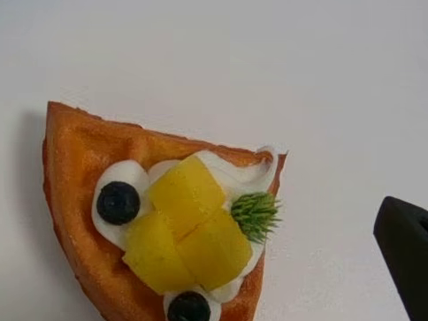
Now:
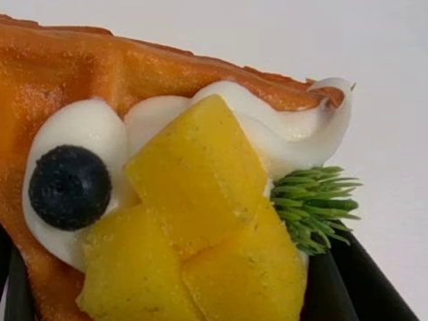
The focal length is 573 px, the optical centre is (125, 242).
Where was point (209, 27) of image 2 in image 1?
[238, 79]
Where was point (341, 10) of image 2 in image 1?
[362, 76]
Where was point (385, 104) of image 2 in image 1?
[395, 166]
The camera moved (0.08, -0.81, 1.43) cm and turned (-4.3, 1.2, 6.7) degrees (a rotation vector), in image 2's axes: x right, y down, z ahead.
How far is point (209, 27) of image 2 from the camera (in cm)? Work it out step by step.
Same point in image 1: (238, 79)
Lens distortion: small
With the camera's turn undone = (238, 79) rotated by (4.3, -1.2, -6.7) degrees = (206, 20)
Disparity in y = 20 − 27 = -7 px, too small to triangulate
Depth ≈ 20.8 cm
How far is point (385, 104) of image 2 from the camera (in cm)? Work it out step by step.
Same point in image 1: (395, 166)
Lens distortion: small
With the camera's turn undone = (395, 166) rotated by (4.3, -1.2, -6.7) degrees = (371, 92)
Disparity in x = 371 − 385 = -14 px
Pixels from centre = 371 − 125 = 246 px
Depth = (focal length × move right − pixels from centre × move ahead) ÷ disparity = (573 × 0.08 − 246 × 1.43) ÷ (-14) = (45.84 − 351.78) ÷ (-14) = -305.94 ÷ (-14) = 21.9 cm
